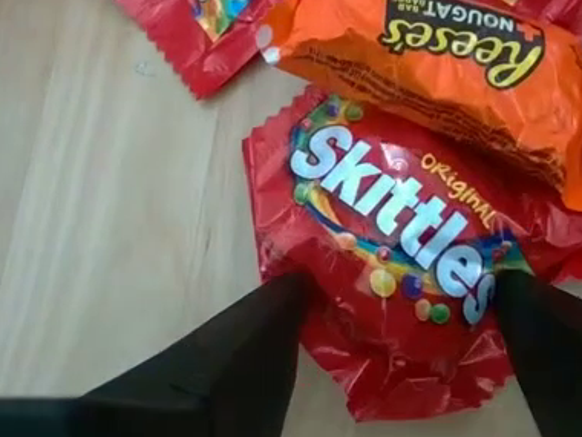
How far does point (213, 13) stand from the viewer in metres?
0.124

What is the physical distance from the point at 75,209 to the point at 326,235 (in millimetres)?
67

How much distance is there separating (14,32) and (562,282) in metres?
0.152

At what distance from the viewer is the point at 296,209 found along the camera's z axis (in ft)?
0.346

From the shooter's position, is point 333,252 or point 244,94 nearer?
point 333,252

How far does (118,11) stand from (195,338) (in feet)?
0.323

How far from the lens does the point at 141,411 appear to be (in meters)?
0.046

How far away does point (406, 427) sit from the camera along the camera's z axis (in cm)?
10.6

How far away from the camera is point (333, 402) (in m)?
0.110

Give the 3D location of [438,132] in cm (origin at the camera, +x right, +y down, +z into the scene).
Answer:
(3.0, -1.8, 9.9)

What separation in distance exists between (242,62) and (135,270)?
0.184 feet

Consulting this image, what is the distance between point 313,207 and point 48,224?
70 mm

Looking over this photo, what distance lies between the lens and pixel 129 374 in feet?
0.217

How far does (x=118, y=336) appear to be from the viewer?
4.86 inches

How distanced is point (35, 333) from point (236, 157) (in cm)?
6.4

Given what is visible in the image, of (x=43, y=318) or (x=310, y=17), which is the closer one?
(x=310, y=17)

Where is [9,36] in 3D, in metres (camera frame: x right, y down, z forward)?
(-0.074, -0.049, 0.142)

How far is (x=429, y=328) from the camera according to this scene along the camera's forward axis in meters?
0.095

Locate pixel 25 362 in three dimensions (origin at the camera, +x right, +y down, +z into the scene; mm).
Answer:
(-62, 34, 128)

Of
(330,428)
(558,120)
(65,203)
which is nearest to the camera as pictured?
(558,120)

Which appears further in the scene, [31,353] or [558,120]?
[31,353]

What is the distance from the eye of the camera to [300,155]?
0.106m

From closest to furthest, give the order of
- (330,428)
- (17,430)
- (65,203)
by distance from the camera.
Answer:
(17,430)
(330,428)
(65,203)
